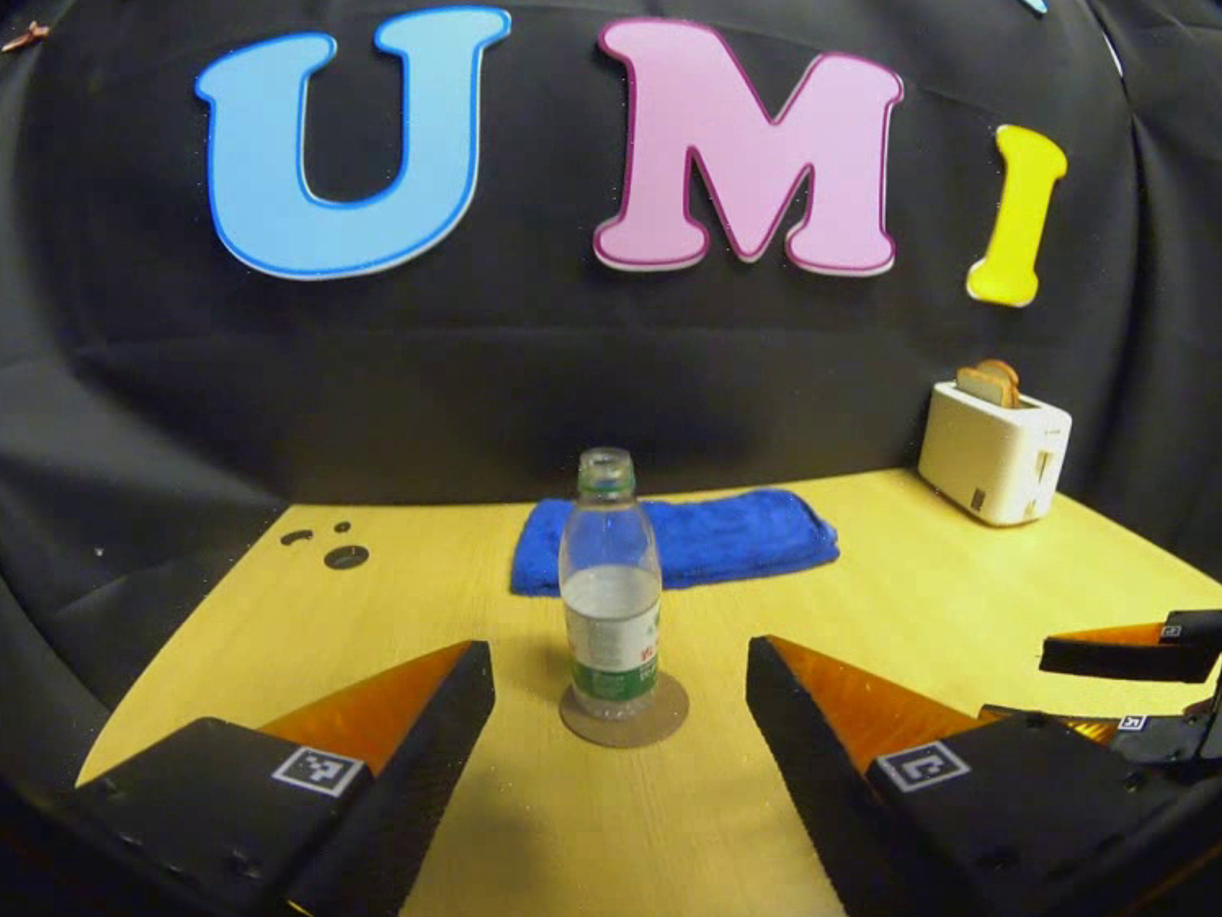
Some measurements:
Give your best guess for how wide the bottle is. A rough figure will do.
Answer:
58 mm
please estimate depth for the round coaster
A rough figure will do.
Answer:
306 mm
